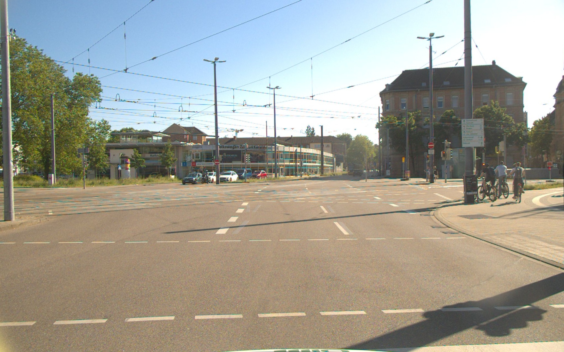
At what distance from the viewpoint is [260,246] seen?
1001 centimetres

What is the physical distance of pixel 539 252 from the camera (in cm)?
932

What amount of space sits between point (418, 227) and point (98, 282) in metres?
9.42

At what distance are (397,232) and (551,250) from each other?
387 centimetres

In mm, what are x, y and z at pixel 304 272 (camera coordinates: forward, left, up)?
(7468, -282, -1495)

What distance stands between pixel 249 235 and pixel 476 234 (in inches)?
227

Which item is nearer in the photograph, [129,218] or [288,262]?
[288,262]

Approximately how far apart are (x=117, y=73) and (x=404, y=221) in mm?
13611

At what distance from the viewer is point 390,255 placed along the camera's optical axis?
29.6 feet

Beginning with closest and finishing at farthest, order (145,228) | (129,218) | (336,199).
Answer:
(145,228) < (129,218) < (336,199)

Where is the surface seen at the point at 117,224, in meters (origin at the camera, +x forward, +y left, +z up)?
(14.00, 5.01, -1.45)

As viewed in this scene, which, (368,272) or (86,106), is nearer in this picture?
(368,272)

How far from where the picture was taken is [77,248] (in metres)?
9.64

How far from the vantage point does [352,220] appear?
605 inches

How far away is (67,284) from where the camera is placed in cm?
656

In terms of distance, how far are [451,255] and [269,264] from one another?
3.54 m

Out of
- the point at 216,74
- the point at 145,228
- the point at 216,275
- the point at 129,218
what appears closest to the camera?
the point at 216,275

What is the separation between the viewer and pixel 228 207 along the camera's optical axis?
20.0m

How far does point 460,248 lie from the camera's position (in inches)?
389

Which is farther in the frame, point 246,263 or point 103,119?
point 103,119

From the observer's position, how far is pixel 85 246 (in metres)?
9.97

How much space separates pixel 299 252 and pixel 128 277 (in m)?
3.43

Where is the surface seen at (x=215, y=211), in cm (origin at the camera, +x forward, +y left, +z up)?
(1827, 273, -141)
